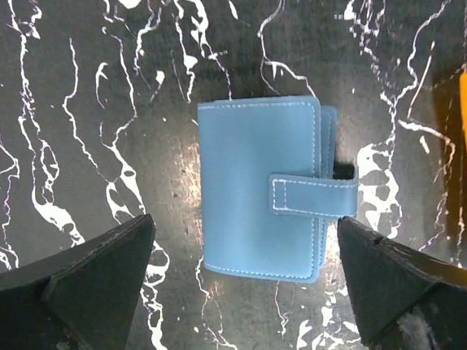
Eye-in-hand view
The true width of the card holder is 91 mm.
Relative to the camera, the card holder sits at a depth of 179 mm.
